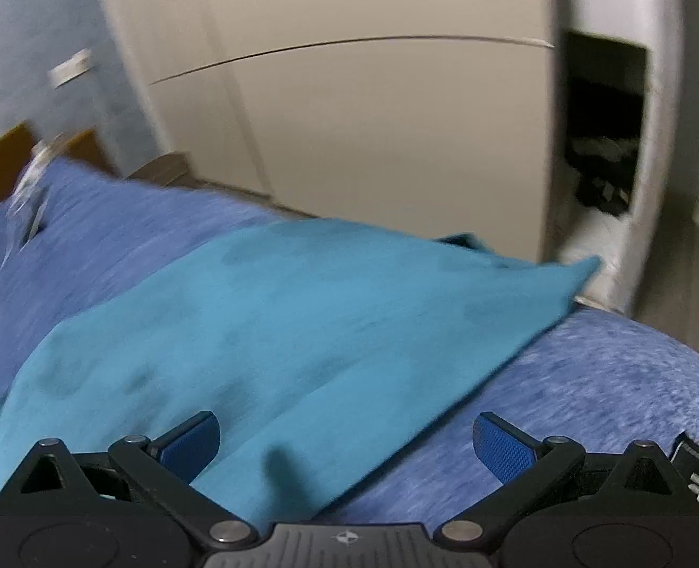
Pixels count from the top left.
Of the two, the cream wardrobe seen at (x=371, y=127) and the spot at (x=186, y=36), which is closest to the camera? The cream wardrobe seen at (x=371, y=127).
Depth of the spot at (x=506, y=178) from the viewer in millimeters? 727 millimetres.
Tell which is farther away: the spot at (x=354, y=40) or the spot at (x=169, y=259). The spot at (x=354, y=40).
